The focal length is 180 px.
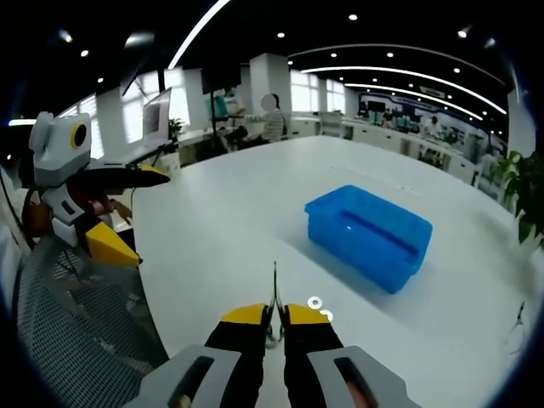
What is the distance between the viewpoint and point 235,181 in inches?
18.17

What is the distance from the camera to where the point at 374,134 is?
6.931ft

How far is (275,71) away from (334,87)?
2834 mm

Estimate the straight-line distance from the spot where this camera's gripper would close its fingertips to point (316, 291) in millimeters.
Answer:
79

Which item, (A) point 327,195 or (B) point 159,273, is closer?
(B) point 159,273

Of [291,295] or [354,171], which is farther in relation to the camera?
[354,171]

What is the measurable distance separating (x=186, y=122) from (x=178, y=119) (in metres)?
1.40

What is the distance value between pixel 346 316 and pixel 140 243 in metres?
0.34

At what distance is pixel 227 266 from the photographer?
22.5cm

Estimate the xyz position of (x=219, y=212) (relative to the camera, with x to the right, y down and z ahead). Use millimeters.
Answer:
(-105, -11, 338)

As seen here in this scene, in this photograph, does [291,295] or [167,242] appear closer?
[291,295]

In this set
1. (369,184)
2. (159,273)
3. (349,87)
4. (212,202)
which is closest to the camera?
(159,273)

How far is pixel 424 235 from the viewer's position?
19.3cm

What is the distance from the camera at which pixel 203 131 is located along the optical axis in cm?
216.3

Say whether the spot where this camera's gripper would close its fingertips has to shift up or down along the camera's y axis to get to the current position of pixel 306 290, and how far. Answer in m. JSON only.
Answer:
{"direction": "down", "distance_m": 0.020}

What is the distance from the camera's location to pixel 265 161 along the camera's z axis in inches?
23.78

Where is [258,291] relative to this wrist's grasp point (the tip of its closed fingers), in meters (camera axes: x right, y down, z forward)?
(-0.021, 0.022, 0.067)

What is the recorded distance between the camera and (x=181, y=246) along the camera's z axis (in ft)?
0.85

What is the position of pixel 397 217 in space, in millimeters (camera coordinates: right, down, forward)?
(190, -1, 231)

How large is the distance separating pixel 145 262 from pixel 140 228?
0.398 feet

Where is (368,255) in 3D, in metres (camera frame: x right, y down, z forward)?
(0.107, 0.043, 0.181)

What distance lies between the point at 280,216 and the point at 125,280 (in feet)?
0.91

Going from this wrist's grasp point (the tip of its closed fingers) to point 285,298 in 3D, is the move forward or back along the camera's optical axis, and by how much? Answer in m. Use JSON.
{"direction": "forward", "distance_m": 0.058}

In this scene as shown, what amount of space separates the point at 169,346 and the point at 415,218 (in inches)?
13.86

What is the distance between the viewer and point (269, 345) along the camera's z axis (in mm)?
138

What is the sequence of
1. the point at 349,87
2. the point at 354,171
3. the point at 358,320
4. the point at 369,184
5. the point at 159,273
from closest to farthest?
the point at 358,320 → the point at 159,273 → the point at 369,184 → the point at 354,171 → the point at 349,87

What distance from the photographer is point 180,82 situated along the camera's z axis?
2.95 meters
